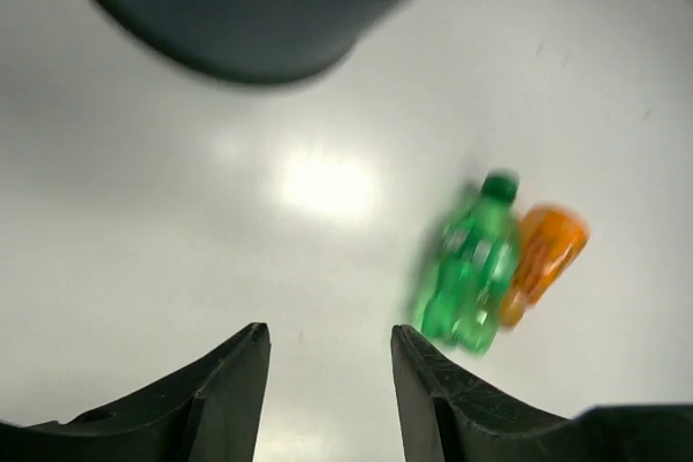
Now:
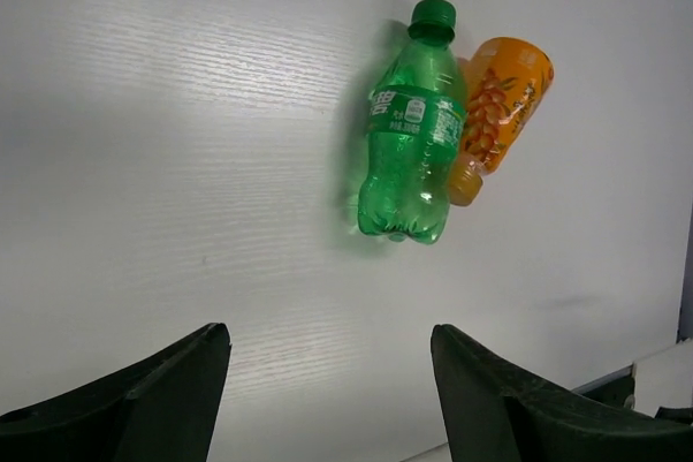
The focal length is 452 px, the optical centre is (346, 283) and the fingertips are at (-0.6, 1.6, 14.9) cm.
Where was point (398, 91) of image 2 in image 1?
[470, 234]
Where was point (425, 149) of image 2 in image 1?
[487, 279]
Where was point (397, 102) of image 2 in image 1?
[468, 242]
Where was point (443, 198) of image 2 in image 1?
[494, 320]
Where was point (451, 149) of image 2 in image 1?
[505, 282]
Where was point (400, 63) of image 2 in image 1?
[472, 213]
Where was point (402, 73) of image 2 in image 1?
[473, 220]
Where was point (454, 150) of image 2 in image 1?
[506, 284]
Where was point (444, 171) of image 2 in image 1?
[498, 298]
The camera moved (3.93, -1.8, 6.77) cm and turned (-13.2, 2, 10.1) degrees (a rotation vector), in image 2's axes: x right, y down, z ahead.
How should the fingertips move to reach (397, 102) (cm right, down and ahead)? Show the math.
In image 1: (468, 242)
Lens distortion: small
With the camera's turn undone = (468, 242) rotated by (13.2, -2, -10.1) degrees = (438, 113)
Disparity in x = 438 − 397 = 41 px
Pixels from centre = 438 − 346 = 92 px
Depth = (focal length × move right − pixels from centre × move ahead) / disparity = (452 × 3.93 − 92 × 6.77) / 41 = (1776.36 − 622.84) / 41 = 1153.52 / 41 = 28.1 cm
Right of the camera = (x − centre x) × depth / focal length = (397 − 346) × 28.1 / 452 = 3.2 cm
Down from the camera = (y − centre y) × depth / focal length = (102 − 283) × 28.1 / 452 = -11.3 cm
Offset = (right, down, depth) − fingertips = (3.2, -11.3, 28.1) − (-0.6, 1.6, 14.9) = (3.8, -12.9, 13.2) cm
Between the fingers? no
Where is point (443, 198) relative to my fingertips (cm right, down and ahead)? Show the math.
In image 1: (494, 320)
Lens distortion: small
With the camera's turn undone = (494, 320) rotated by (13.2, -2, -10.1) degrees = (474, 191)
Disparity in x = 474 − 443 = 31 px
Pixels from centre = 474 − 346 = 128 px
Depth = (focal length × move right − pixels from centre × move ahead) / disparity = (452 × 3.93 − 128 × 6.77) / 31 = (1776.36 − 866.56) / 31 = 909.8 / 31 = 29.3 cm
Right of the camera = (x − centre x) × depth / focal length = (443 − 346) × 29.3 / 452 = 6.3 cm
Down from the camera = (y − centre y) × depth / focal length = (198 − 283) × 29.3 / 452 = -5.5 cm
Offset = (right, down, depth) − fingertips = (6.3, -5.5, 29.3) − (-0.6, 1.6, 14.9) = (6.9, -7.1, 14.4) cm
Between the fingers? no
